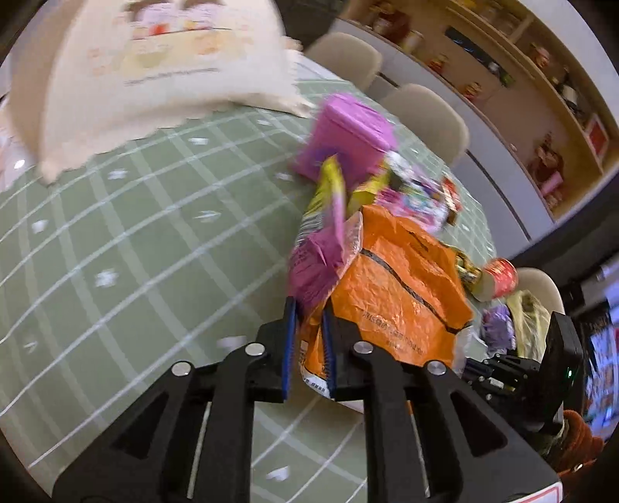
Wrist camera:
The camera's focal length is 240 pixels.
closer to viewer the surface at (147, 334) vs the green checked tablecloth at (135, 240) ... the surface at (147, 334)
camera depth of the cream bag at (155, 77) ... 17.3 cm
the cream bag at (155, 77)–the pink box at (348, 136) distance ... 22.7 cm
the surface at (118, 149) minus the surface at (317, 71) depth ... -33.7 cm
